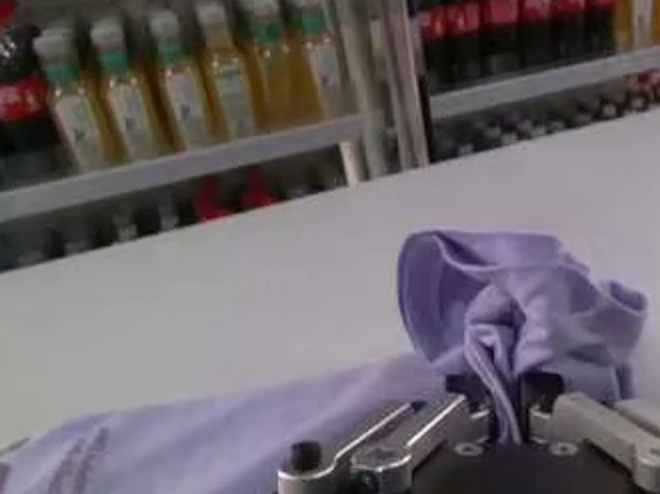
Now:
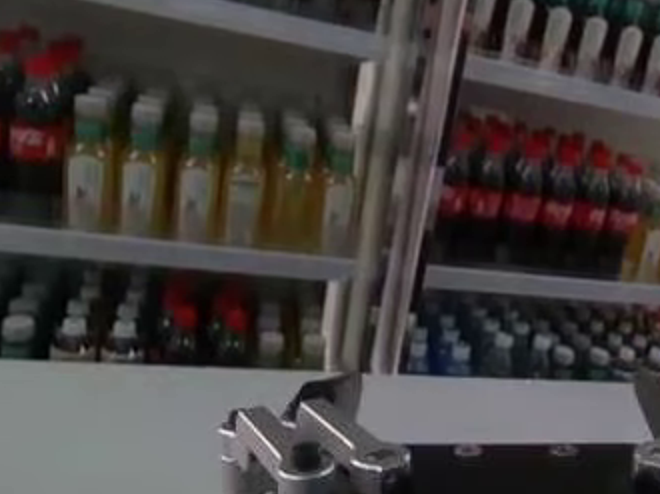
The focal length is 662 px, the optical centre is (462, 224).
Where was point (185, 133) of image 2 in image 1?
[151, 43]
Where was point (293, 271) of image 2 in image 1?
[303, 144]
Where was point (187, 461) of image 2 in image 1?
[274, 274]
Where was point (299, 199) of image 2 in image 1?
[284, 72]
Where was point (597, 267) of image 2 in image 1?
[591, 47]
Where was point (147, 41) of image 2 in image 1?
out of view
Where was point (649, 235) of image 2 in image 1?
out of view
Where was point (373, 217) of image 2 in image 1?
[361, 65]
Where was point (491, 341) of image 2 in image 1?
hidden
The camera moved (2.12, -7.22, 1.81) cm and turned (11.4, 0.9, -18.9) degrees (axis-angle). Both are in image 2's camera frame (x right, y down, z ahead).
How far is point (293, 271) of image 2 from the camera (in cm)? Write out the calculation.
Match in image 1: (303, 144)
Lens distortion: small
With the camera's turn undone = (303, 144) rotated by (-11.4, -0.9, 18.9) degrees = (307, 225)
Parallax in y = 225 - 271 = -46 px
Pixels from centre = 225 - 224 = 1 px
Depth = (focal length * move down - pixels from centre * move ahead) / parallax = (662 * (-7.22) - 1 * 1.81) / (-46) = (-4779.64 - 1.81) / (-46) = -4781.45 / (-46) = 103.9 cm
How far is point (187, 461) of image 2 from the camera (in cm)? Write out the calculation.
Match in image 1: (274, 274)
Lens distortion: small
With the camera's turn undone = (274, 274) rotated by (-11.4, -0.9, 18.9) degrees = (230, 340)
Parallax in y = 340 - 461 = -121 px
Pixels from centre = 340 - 224 = 116 px
Depth = (focal length * move down - pixels from centre * move ahead) / parallax = (662 * (-7.22) - 116 * 1.81) / (-121) = (-4779.64 - 209.96) / (-121) = -4989.6 / (-121) = 41.2 cm
